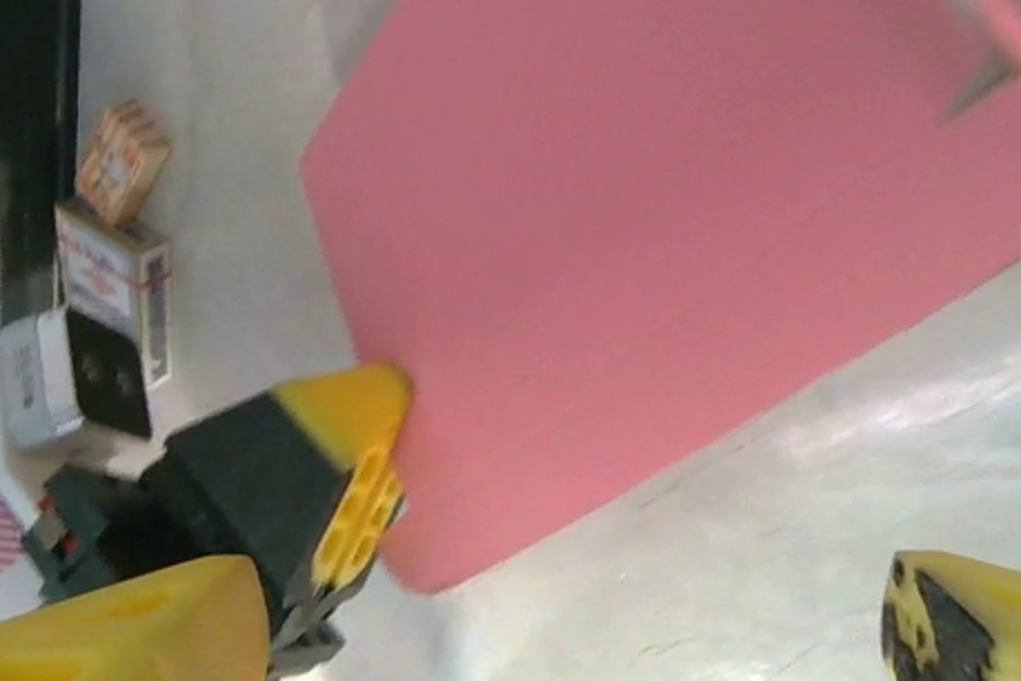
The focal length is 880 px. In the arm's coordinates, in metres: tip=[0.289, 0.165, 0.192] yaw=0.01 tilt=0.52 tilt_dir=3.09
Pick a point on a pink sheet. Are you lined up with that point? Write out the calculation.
Pink sheet: at (679, 156)
Going straight down, the gripper lands at: (817, 265)
Error right in the image ≈ -0.036 m
Error up in the image ≈ 0.012 m
Image right, in the arm's axes = (cos(yaw), sin(yaw)) = (cos(0.01), sin(0.01)) = (1.000, 0.010)
Image up, in the arm's axes = (-sin(yaw), cos(yaw)) = (-0.010, 1.000)
Move = error right * image right + error up * image up = -0.036 * (1.000, 0.010) + 0.012 * (-0.010, 1.000) = (-0.036, 0.012) m
Goal = tip + move = (0.289, 0.165) + (-0.036, 0.012) = (0.253, 0.177) m
Length of the move = sqrt((-0.036)^2 + 0.012^2) = 0.038 m
Lined up (within 0.02 m)? 0.038 >= 0.02, so no
